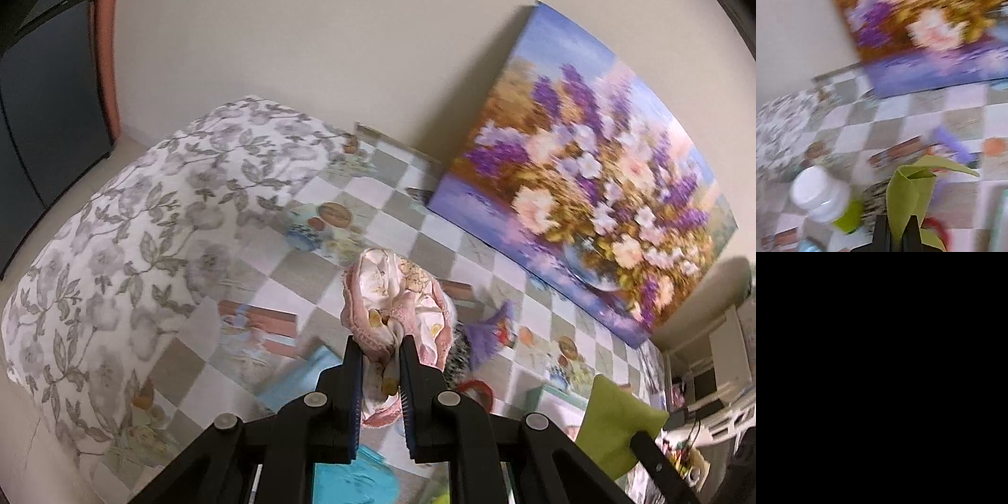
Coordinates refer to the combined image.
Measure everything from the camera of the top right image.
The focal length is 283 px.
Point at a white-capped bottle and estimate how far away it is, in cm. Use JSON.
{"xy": [823, 200], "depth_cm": 30.6}
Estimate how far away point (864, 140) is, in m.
0.474
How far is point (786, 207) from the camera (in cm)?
46.7
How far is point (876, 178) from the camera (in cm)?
41.1
